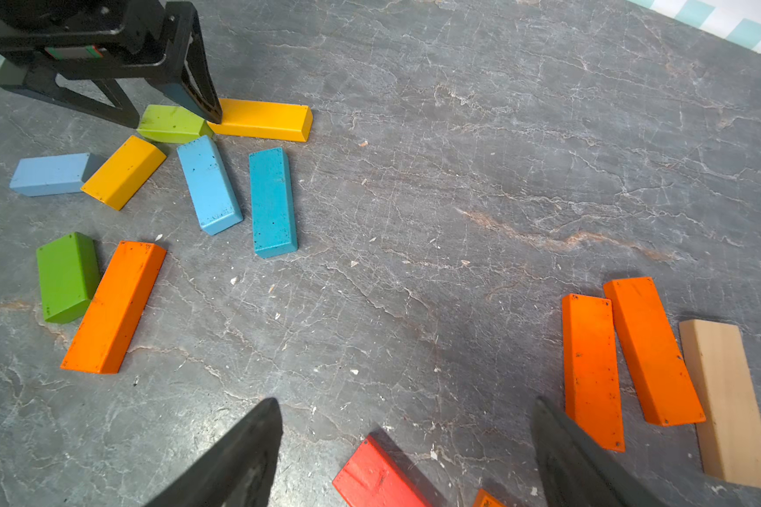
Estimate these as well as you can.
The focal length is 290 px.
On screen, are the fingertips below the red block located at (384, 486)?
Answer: No.
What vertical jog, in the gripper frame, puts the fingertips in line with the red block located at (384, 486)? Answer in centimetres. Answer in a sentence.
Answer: That's 10.4 cm down, gripper frame.
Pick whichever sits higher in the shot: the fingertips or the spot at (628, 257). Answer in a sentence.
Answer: The spot at (628, 257) is higher in the shot.
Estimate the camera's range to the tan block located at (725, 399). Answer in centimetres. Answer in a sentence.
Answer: The depth is 18.8 cm.
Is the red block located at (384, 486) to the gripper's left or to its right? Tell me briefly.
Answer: left
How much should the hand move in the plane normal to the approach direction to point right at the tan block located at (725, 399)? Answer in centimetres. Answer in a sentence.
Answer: Shift 20.4 cm right and 7.4 cm down.
